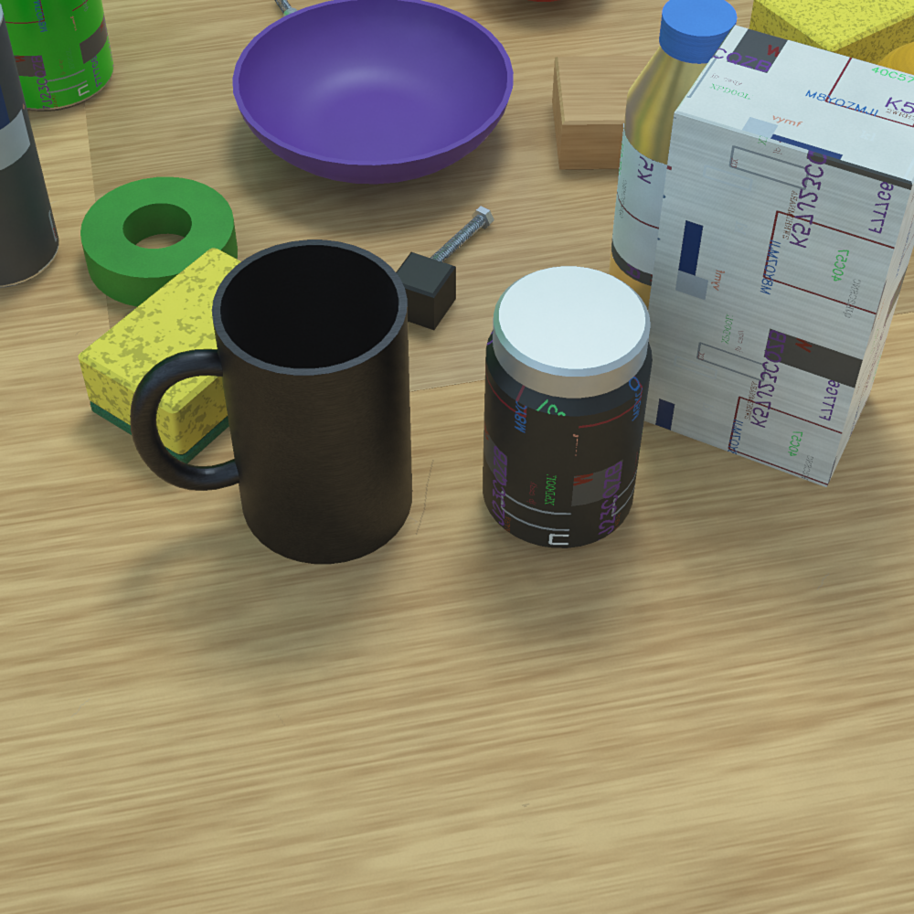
Between the bowl at (373, 89) and the surface at (257, 898), the object deeper in the scene is the bowl at (373, 89).
Between the cube at (428, 289) and the jar at (565, 406), the object deeper in the scene is the cube.
In camera coordinates, the surface at (235, 472) has a depth of sixty-three centimetres.
Seen from the camera, the surface at (295, 606) lies at a depth of sixty-two centimetres.
From the look of it, the surface at (520, 597) is sixty-two centimetres from the camera.
The real-world distance between the bowl at (373, 89) and the surface at (257, 898) is approximately forty-five centimetres.
The camera depth at the surface at (777, 370) is sixty-three centimetres.
The surface at (254, 345) sits sixty-two centimetres from the camera.
